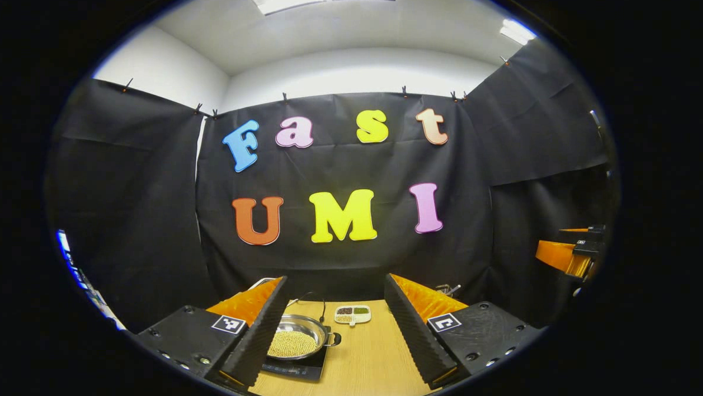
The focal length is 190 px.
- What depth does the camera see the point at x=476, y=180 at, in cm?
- 93.5 cm
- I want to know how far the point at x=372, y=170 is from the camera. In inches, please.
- 38.5 in
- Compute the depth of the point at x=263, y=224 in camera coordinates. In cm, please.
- 92.4 cm
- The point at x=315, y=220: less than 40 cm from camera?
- no
